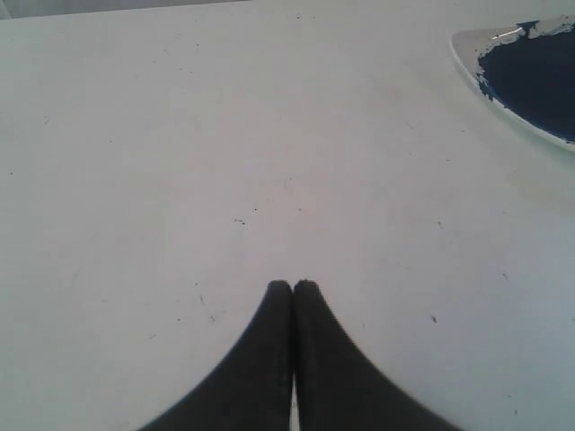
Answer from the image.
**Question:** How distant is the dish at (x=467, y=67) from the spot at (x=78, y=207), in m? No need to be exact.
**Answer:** Around 0.37 metres.

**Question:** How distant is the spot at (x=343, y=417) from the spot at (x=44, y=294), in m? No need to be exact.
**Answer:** Around 0.25 metres.

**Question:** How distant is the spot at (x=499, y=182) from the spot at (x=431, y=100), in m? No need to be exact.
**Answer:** Around 0.12 metres.

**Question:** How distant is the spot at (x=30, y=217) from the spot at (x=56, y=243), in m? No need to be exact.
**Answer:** Around 0.04 metres.

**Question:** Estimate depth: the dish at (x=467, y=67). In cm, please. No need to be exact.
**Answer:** Its depth is about 44 centimetres.

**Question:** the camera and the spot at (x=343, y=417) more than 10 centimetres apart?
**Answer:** no

